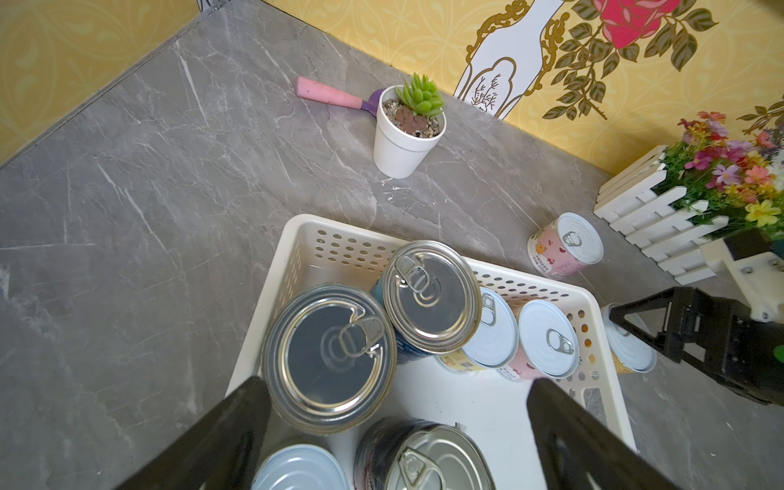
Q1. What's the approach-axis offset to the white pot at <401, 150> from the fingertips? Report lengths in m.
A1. 0.297

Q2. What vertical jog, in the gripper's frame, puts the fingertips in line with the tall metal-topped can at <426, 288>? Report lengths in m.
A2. down by 0.045

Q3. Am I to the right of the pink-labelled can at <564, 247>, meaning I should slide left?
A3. no

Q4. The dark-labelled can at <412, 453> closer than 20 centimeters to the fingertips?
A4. yes

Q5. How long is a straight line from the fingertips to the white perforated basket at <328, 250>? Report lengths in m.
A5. 0.201

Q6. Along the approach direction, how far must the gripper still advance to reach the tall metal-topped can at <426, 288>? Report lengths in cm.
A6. 11.6

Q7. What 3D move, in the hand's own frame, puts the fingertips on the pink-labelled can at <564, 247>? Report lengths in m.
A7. right by 0.230, then down by 0.090, then forward by 0.261

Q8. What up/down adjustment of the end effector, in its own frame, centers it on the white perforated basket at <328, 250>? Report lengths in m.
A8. down by 0.050

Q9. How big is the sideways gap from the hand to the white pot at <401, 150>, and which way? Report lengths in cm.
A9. right by 1.0

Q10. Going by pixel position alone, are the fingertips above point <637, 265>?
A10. no

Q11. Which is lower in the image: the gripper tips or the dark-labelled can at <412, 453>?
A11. the dark-labelled can at <412, 453>

